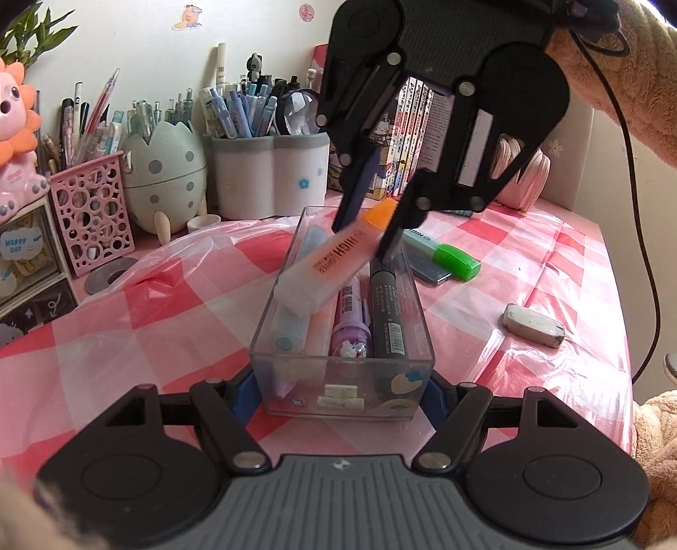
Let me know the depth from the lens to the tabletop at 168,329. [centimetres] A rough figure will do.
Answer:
18 centimetres
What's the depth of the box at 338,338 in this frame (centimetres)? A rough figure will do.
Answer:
15 centimetres
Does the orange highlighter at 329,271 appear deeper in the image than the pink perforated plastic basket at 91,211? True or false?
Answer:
False
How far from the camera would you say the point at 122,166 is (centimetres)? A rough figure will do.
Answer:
22 centimetres
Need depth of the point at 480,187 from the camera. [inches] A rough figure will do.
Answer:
5 inches
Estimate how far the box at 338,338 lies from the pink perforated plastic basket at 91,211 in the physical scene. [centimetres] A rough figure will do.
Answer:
25 centimetres
